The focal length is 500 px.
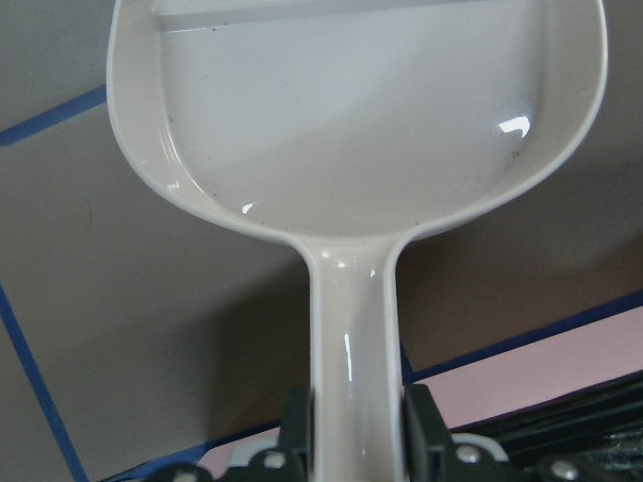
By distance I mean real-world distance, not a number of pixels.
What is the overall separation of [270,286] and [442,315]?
0.108m

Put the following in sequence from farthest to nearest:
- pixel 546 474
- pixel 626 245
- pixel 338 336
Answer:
pixel 626 245
pixel 338 336
pixel 546 474

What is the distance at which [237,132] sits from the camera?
0.828 feet

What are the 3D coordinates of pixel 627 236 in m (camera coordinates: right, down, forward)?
(0.178, -0.002, 0.288)

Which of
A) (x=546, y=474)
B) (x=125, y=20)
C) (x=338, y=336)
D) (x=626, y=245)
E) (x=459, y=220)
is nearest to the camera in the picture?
(x=546, y=474)

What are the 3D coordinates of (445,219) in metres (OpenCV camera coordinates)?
(0.047, -0.008, 0.187)

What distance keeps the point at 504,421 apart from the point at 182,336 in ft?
0.669

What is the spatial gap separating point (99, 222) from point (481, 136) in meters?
0.239

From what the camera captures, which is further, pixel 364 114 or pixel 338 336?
pixel 364 114

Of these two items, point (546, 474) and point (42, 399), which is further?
point (42, 399)

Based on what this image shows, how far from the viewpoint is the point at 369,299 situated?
0.560ft

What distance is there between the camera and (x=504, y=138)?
0.782 feet

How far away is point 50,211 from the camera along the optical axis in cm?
32.4

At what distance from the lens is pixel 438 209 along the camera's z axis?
22.7 cm

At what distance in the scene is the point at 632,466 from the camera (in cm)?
17.7

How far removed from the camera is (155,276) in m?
0.321

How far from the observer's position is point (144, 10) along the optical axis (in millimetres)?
257

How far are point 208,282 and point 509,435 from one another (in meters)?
0.196

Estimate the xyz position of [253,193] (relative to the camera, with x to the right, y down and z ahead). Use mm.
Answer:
(-33, -24, 244)

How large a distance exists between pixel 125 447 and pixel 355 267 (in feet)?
0.833

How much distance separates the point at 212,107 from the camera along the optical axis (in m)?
0.256

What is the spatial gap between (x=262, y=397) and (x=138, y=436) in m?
0.092

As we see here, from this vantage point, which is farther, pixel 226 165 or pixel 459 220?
pixel 226 165
